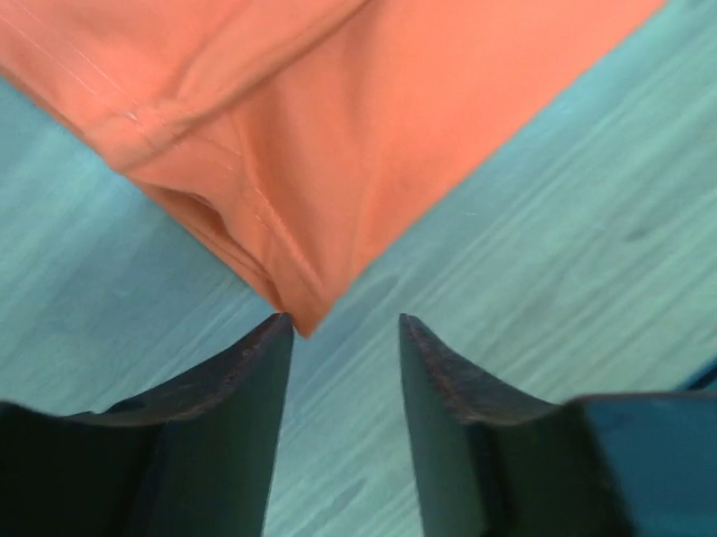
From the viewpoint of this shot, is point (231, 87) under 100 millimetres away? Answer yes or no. no
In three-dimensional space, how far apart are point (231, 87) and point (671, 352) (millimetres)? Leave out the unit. 251
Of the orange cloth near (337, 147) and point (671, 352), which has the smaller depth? orange cloth near (337, 147)
